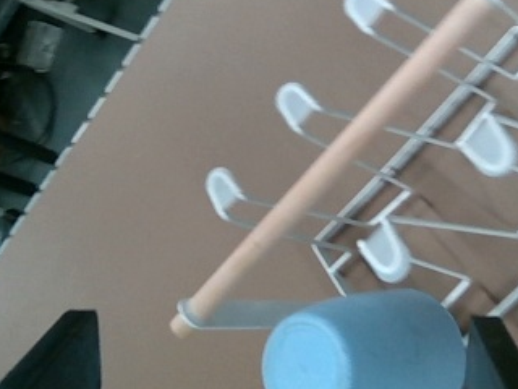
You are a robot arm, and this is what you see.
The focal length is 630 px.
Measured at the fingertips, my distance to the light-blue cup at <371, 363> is 14.3 cm.
